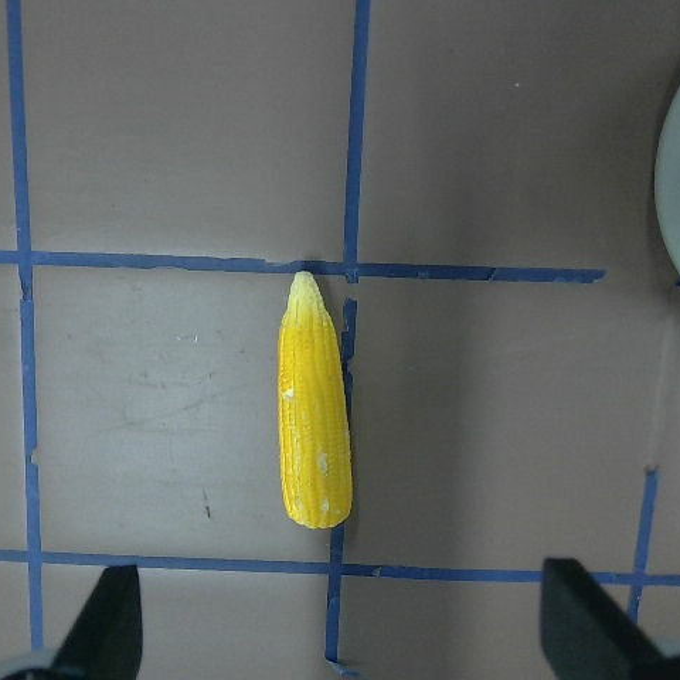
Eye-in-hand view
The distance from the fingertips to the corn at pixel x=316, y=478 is 0.297 m.
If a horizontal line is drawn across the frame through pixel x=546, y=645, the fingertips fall above it.
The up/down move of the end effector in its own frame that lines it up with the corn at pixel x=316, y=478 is 0.068 m down.
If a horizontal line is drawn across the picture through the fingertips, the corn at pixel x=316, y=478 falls above it.
